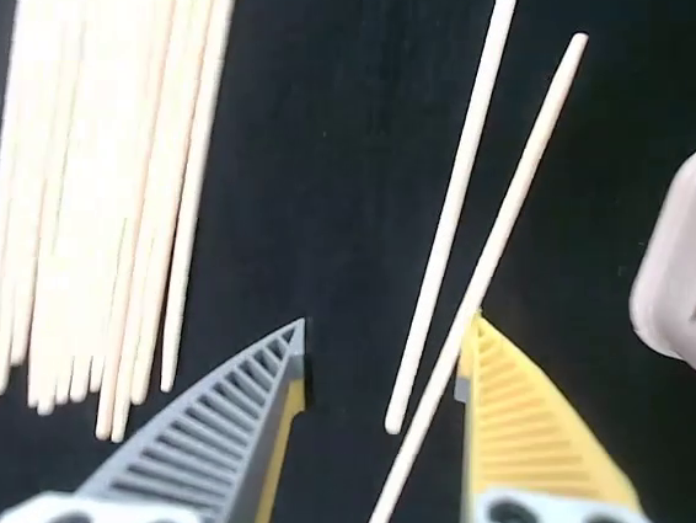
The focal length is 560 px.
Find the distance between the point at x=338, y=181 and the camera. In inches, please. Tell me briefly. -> The distance from the camera to the point at x=338, y=181 is 7.2 inches.
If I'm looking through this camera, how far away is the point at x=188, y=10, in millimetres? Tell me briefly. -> The point at x=188, y=10 is at a depth of 171 millimetres.
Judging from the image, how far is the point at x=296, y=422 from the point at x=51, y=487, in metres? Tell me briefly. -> The Euclidean distance from the point at x=296, y=422 to the point at x=51, y=487 measures 0.101 metres.
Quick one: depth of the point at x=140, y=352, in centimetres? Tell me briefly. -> From the viewpoint of this photo, the point at x=140, y=352 is 19.9 centimetres away.
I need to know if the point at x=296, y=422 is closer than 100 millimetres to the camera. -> Nope
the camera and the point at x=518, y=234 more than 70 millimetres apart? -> Yep
